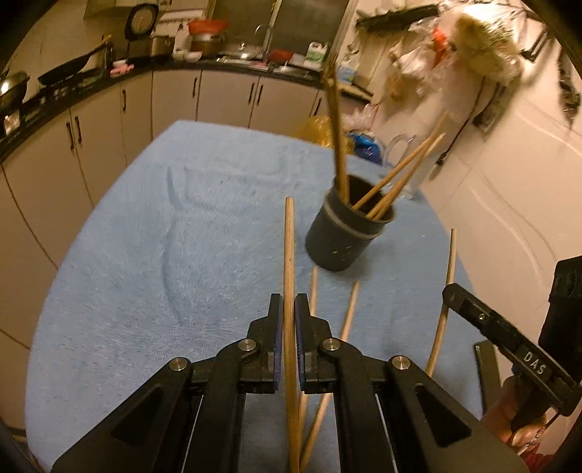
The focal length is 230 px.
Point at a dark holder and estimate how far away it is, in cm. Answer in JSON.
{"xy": [340, 232], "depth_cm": 23.8}
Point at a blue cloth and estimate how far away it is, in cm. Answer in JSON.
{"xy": [174, 261], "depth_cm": 23.0}
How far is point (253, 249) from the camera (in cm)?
27.4
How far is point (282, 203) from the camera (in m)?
0.34
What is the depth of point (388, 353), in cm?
22.6
